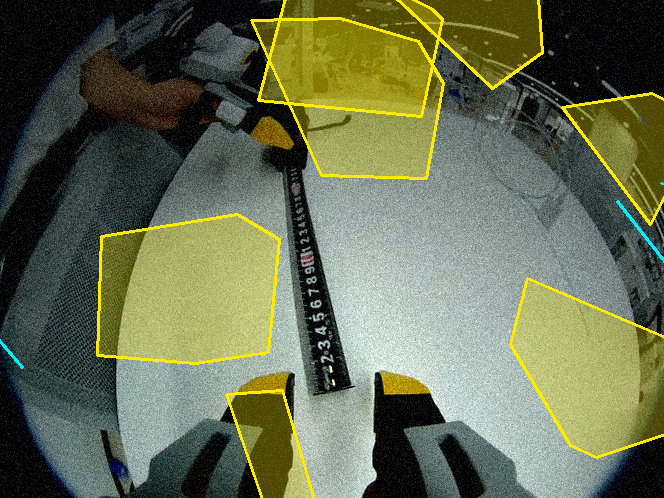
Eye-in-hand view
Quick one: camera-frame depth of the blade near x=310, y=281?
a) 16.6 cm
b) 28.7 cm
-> a
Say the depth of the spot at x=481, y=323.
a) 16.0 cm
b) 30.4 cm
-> a
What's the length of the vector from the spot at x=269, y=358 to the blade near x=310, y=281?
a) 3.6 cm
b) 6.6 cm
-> b
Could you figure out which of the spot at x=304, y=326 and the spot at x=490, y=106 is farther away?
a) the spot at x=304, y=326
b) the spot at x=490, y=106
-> b
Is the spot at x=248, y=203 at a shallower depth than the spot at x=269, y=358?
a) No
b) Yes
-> a
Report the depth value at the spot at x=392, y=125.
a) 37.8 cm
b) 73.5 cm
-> a
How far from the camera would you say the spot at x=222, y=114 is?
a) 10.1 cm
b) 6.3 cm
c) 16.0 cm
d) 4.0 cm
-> c
